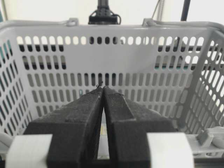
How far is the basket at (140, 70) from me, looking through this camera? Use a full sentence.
The camera sees the basket at (140, 70) at a depth of 19.8 inches.
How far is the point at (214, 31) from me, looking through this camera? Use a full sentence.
The camera sees the point at (214, 31) at a depth of 16.7 inches.
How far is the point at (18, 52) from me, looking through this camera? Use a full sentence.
The camera sees the point at (18, 52) at a depth of 17.7 inches.
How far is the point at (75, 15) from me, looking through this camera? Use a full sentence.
The camera sees the point at (75, 15) at a depth of 41.5 inches.
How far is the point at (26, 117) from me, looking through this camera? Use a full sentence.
The camera sees the point at (26, 117) at a depth of 19.8 inches.
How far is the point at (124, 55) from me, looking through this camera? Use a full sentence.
The camera sees the point at (124, 55) at a depth of 18.7 inches.
